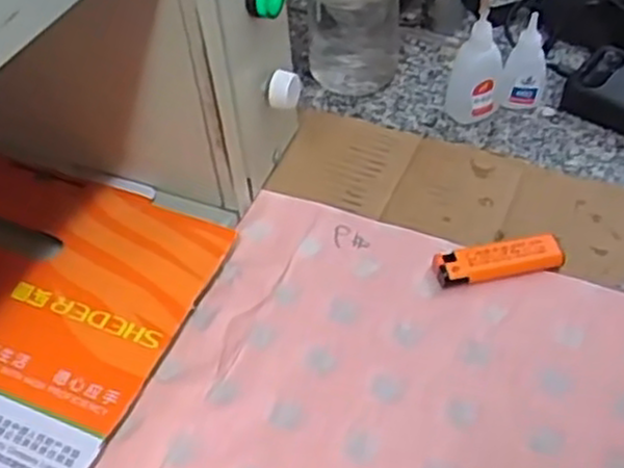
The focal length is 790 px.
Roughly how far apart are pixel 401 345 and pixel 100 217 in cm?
22.0

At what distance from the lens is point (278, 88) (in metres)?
0.528

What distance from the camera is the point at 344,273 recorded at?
0.517 meters

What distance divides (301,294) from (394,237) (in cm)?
7.8

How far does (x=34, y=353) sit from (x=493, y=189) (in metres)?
0.321

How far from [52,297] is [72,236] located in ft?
0.164

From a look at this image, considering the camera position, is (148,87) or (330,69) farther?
(330,69)

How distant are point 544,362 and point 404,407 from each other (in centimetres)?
8.6

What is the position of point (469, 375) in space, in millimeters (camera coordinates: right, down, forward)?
(90, 81, 448)

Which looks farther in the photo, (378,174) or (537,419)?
(378,174)

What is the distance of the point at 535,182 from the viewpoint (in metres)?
0.560

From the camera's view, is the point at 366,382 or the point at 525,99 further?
the point at 525,99

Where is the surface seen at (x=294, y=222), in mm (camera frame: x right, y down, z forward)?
(-12, -8, 549)

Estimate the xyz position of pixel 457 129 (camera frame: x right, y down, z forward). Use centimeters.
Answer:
(11.4, -8.2, 61.5)

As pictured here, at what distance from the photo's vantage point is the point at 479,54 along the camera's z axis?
585 mm

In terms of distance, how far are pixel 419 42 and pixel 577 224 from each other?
25.4 centimetres

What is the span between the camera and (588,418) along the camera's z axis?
0.432 m

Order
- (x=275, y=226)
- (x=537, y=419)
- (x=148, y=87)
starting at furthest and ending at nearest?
1. (x=275, y=226)
2. (x=148, y=87)
3. (x=537, y=419)

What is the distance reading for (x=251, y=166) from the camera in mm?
561

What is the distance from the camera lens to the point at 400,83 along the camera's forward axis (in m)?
0.661

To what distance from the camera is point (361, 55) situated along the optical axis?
68.7 centimetres

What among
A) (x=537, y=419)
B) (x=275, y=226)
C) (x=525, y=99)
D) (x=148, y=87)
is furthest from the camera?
(x=525, y=99)

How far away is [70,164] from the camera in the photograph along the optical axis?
58.6 cm
